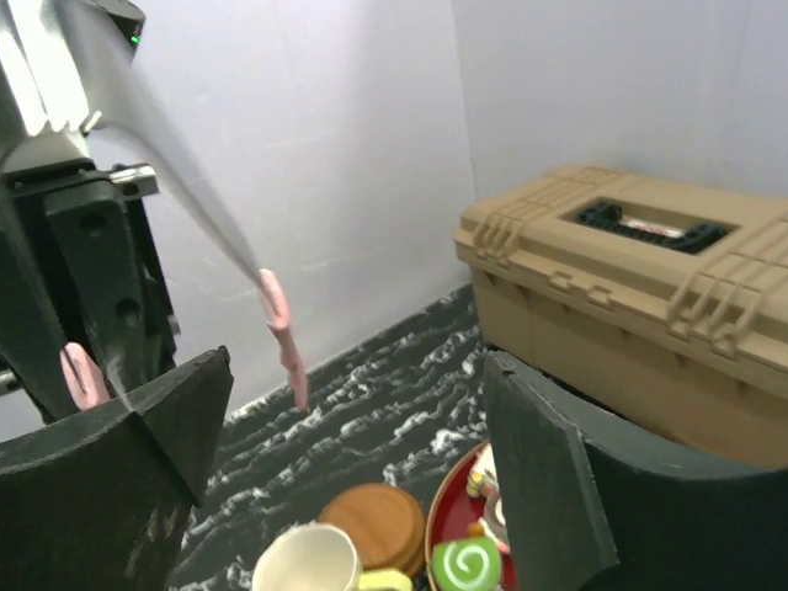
[request] Someone told to hand over the right one of the green swirl roll and the pale yellow mug, as seen in this photo, gives the green swirl roll. Was that wrong?
1. no 2. yes
[reply] 1. no
[request] A curtain drawn sideways across the camera's view hides the green swirl roll sooner than the pale yellow mug. Was it drawn from the right or left?
1. left 2. right
[reply] 2. right
[request] If you pull the tan toolbox near (695, 283) toward the centre of the photo, on which side of it are you, left or right?
1. right 2. left
[reply] 2. left
[request] To centre the tan toolbox near (695, 283), which direction would be counterproductive to pan, right or left?
1. left 2. right
[reply] 1. left
